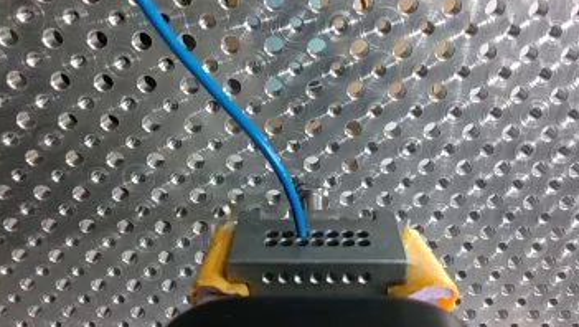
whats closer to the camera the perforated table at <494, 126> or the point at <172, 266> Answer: The perforated table at <494, 126>
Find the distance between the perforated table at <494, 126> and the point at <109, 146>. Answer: 19.4cm
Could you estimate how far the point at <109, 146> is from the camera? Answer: 25.5cm
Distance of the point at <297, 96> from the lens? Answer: 24.3cm
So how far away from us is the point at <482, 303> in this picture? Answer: 29.7cm
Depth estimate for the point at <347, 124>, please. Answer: 25.0cm
